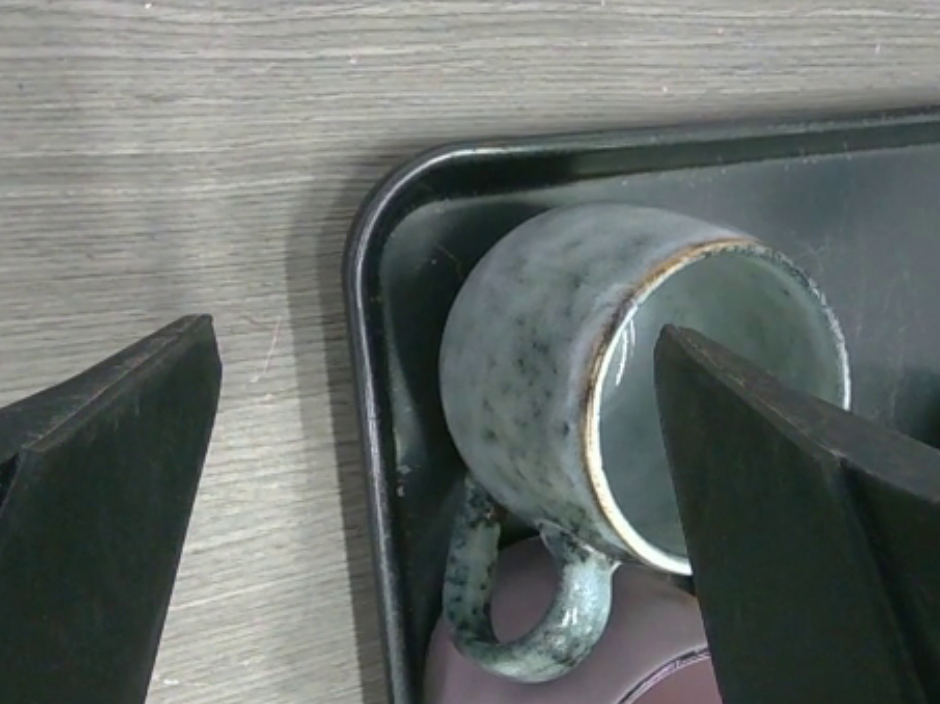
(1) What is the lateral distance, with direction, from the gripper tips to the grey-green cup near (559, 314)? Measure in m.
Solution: right: 0.028 m
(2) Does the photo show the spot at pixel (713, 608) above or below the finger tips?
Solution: below
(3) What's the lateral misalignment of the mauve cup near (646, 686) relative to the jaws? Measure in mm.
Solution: right: 49 mm
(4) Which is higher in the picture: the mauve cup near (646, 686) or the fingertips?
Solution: the fingertips
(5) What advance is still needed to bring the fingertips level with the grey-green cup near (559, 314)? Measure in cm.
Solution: 2.3 cm
